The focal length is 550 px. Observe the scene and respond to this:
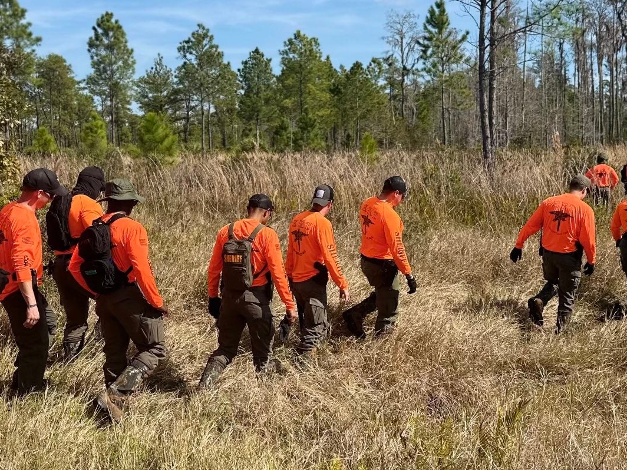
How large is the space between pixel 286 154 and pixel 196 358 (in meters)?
8.35

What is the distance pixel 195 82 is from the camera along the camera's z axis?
3707 cm

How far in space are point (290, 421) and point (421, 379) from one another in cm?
113

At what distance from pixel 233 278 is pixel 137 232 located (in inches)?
30.2

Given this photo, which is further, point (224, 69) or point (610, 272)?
point (224, 69)

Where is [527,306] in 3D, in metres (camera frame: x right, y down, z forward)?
(2.45, 0.82, 6.22)

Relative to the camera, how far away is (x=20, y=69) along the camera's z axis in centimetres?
781

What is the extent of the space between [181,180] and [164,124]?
38.6 feet

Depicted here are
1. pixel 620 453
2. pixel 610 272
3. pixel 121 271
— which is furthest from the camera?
pixel 610 272

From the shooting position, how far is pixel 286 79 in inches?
1410

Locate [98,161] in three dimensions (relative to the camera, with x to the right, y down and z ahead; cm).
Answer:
(-476, -162, 1239)

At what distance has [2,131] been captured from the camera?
663 centimetres

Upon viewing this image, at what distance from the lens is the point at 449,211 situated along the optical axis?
9.19m

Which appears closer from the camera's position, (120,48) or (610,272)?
(610,272)

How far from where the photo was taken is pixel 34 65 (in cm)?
3097

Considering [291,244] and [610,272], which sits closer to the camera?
[291,244]

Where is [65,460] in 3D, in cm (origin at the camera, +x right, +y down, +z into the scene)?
(-132, 121, 299)

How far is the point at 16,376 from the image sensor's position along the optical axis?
13.1 feet

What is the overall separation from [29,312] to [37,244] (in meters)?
0.48

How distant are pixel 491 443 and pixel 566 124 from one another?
43.4 m

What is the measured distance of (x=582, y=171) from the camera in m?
10.6

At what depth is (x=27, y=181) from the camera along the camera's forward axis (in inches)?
146

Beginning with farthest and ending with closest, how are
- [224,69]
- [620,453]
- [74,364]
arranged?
[224,69]
[74,364]
[620,453]
